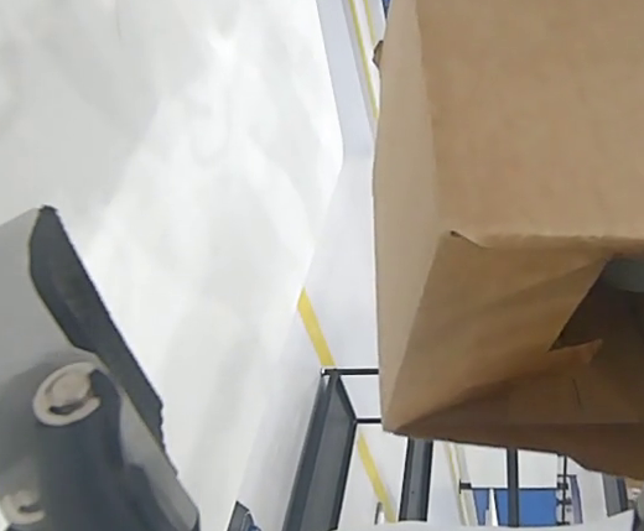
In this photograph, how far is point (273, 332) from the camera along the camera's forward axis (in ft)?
1.627

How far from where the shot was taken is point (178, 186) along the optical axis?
0.358 meters

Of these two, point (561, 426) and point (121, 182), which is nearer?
point (561, 426)

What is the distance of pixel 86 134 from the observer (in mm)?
280

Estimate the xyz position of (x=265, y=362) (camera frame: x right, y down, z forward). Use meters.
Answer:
(-0.043, 0.075, 0.480)

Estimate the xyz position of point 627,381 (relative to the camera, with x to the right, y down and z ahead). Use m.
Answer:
(0.079, 0.031, 0.146)

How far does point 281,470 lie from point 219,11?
1829 millimetres

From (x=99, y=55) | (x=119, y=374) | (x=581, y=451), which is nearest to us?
(x=119, y=374)

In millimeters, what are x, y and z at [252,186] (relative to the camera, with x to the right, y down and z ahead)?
(-52, -60, 459)

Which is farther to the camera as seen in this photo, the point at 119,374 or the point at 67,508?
the point at 119,374

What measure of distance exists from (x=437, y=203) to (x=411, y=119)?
0.033 meters

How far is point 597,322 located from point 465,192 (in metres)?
0.083

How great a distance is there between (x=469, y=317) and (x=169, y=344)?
266mm

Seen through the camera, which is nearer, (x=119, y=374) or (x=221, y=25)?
(x=119, y=374)

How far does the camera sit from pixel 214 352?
39.9 cm

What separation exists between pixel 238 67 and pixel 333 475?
2.040 meters

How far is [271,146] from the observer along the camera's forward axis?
1.636ft

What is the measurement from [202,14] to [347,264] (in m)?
2.388

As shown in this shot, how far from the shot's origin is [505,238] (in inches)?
3.45

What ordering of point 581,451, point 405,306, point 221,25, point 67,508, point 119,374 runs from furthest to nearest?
point 221,25 > point 581,451 > point 405,306 > point 119,374 > point 67,508

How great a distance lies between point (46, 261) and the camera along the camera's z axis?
0.094m

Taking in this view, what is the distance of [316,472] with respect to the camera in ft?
7.011

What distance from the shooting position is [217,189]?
1.323 ft
